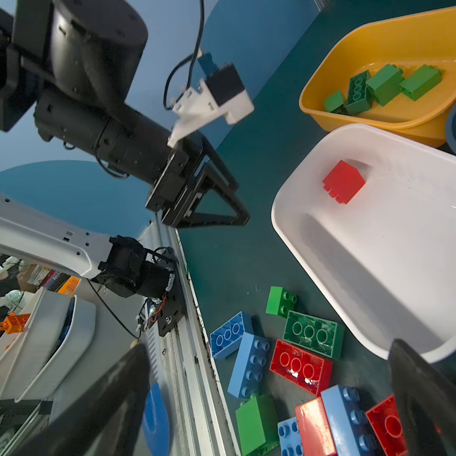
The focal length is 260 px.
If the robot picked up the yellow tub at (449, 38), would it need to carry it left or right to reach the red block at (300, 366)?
left

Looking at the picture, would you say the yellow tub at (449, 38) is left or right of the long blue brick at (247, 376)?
right

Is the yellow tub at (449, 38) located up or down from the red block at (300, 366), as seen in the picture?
up

